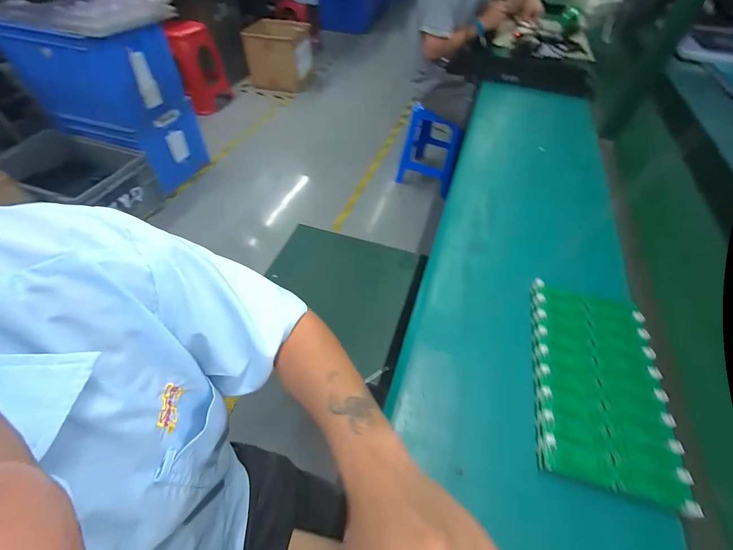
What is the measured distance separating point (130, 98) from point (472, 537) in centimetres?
187.3

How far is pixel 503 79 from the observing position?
0.976 meters

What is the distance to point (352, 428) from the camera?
0.270 m

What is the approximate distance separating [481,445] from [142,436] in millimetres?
333

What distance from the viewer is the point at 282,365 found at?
35.0 cm

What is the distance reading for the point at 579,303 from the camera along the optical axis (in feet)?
1.505

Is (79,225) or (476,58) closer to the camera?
(79,225)

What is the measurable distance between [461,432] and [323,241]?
0.656 meters

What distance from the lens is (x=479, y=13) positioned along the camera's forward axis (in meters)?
1.324

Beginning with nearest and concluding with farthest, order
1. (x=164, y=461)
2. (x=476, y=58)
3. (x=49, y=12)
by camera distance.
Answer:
(x=164, y=461) → (x=476, y=58) → (x=49, y=12)

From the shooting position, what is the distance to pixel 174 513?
0.285m

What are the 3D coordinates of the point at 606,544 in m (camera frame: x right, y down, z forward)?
(0.219, 0.246, 0.297)

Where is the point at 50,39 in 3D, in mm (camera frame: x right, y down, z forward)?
(-1159, -863, 1192)

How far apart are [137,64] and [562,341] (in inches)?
70.54

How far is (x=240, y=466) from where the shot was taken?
1.628 feet

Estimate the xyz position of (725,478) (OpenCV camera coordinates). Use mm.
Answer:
(530, 301, 480)

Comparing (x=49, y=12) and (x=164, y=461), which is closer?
(x=164, y=461)

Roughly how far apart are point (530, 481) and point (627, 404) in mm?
147

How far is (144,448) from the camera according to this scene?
241 millimetres

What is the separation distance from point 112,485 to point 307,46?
269.5 cm

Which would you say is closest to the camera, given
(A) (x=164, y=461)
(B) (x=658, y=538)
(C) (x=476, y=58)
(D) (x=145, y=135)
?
(A) (x=164, y=461)

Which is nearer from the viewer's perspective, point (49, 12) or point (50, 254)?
point (50, 254)

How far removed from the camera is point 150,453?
0.246 meters
